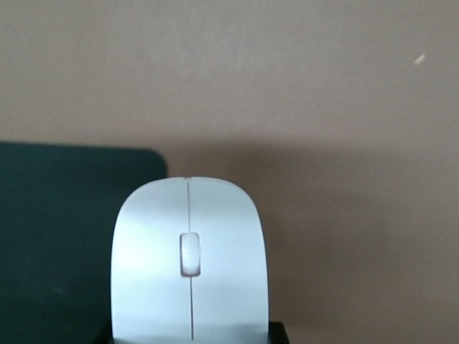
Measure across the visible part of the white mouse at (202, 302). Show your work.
Actual span ≈ 5.8 cm
Edges: (111, 302), (267, 302)
Span in pixels = 267 - 111 = 156 px
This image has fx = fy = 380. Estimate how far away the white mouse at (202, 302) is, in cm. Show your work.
Distance = focal length × actual span / span in pixels = 380 × 5.8 / 156 = 14.1 cm
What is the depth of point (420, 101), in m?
0.19
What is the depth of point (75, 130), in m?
0.20
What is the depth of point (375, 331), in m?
0.22
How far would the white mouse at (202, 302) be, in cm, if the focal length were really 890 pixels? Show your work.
Distance = focal length × actual span / span in pixels = 890 × 5.8 / 156 = 33.1 cm
